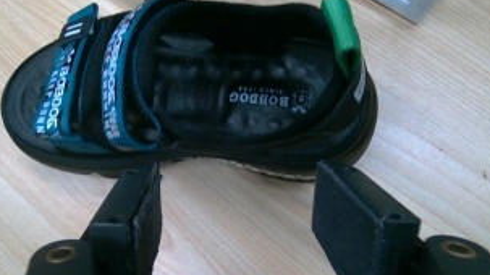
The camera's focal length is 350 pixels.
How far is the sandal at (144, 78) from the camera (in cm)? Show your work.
Actual size ≈ 18.0 cm
Edges: (12, 76), (373, 83)
Size in the image = √((373 - 12)² + (83 - 76)²) = 361 px
Depth = focal length × actual size / size in the image = 350 × 18.0 / 361 = 17.5 cm
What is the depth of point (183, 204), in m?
0.198
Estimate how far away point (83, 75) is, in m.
0.155
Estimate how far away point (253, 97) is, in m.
0.172
